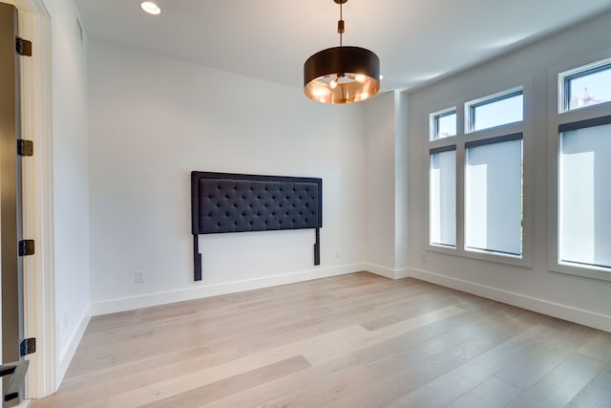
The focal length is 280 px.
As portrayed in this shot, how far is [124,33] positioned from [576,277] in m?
5.09

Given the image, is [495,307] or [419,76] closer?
[495,307]

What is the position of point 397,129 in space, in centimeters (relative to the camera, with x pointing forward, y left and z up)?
(423, -142, 115)

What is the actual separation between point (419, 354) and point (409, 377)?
35 centimetres

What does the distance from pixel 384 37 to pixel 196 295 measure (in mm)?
3579

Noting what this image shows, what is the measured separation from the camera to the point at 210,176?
11.0 ft

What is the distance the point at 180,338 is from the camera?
241cm

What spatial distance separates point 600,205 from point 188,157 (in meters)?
4.28

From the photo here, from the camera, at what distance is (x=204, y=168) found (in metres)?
3.40

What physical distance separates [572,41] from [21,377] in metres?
4.40

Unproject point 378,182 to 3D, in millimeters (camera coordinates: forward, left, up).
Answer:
(4473, -1186, 341)

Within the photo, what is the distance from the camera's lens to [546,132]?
2.87 m

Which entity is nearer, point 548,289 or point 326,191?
point 548,289

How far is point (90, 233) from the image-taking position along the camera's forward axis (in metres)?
2.85

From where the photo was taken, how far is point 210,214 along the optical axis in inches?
131

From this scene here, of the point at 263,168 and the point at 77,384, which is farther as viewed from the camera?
the point at 263,168

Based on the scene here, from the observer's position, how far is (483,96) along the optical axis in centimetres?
341

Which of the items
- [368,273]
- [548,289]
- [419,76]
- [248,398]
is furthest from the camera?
[368,273]

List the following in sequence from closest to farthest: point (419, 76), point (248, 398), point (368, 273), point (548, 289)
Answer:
1. point (248, 398)
2. point (548, 289)
3. point (419, 76)
4. point (368, 273)

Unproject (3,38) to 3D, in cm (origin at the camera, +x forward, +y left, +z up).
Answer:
(159, 175, 95)

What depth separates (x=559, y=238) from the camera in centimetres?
279

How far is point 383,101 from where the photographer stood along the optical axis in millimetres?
4371

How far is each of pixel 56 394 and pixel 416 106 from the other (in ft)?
16.2
